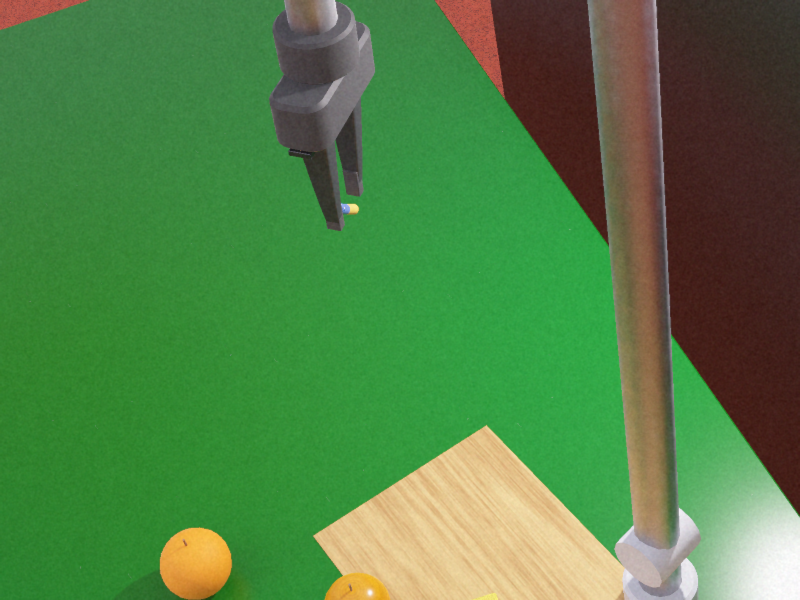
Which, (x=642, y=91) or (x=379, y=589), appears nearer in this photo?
(x=642, y=91)

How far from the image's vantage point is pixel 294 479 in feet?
4.858

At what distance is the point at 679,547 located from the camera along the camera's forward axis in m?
1.210

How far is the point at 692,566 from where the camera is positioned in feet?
4.195

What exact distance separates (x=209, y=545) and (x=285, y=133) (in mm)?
466

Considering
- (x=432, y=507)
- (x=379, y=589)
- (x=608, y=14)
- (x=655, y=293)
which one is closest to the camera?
(x=608, y=14)

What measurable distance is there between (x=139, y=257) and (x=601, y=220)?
931 millimetres

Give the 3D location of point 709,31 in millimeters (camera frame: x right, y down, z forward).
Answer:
(382, -331, 1628)

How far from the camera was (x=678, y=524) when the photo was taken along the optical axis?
1196 mm

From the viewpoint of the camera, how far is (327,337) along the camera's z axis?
5.335 ft

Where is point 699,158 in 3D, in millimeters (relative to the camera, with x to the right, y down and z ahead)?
(411, -194, 1812)

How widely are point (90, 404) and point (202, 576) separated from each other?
1.174 feet

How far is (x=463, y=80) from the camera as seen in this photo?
1944 millimetres

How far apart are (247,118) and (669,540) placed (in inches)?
40.64

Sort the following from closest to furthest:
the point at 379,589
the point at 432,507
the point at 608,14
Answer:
the point at 608,14 < the point at 379,589 < the point at 432,507

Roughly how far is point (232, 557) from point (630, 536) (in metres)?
0.448

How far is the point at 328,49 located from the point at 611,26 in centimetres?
35.6

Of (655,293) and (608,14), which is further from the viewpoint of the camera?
(655,293)

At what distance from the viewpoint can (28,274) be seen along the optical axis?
181.0cm

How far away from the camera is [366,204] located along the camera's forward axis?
1.788m

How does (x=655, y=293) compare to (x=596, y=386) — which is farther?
(x=596, y=386)

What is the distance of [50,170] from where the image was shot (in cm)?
196.8

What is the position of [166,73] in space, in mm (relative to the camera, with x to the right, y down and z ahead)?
(-371, -359, 2094)
